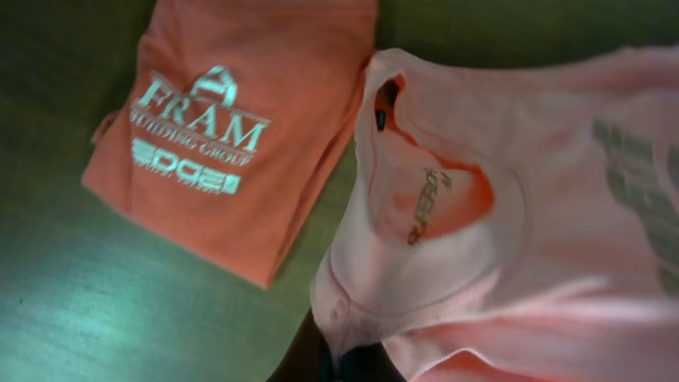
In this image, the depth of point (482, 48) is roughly 295 mm.
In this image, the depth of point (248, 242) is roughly 282 mm.
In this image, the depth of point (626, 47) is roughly 292 mm.
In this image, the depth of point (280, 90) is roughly 270 mm.
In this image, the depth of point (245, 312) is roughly 313 mm.
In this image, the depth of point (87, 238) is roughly 314 mm.
